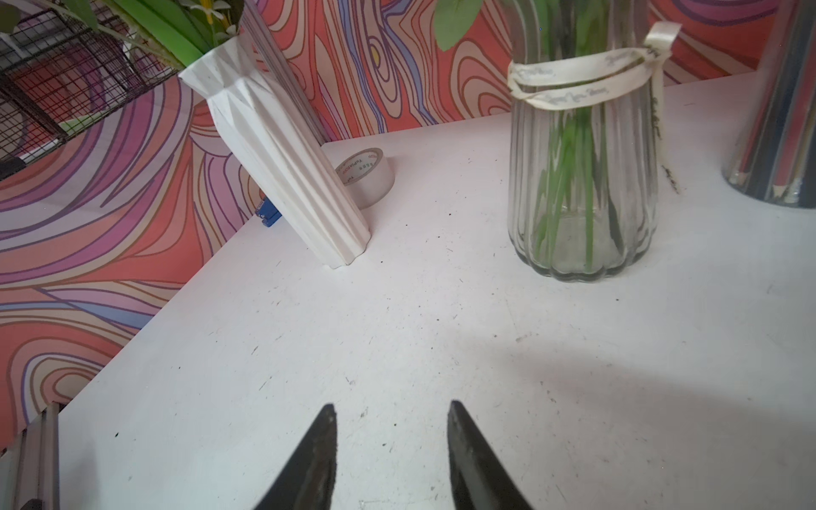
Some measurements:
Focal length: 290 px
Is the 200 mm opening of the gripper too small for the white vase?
No
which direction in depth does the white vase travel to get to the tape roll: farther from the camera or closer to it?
Farther
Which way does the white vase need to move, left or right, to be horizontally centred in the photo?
Right
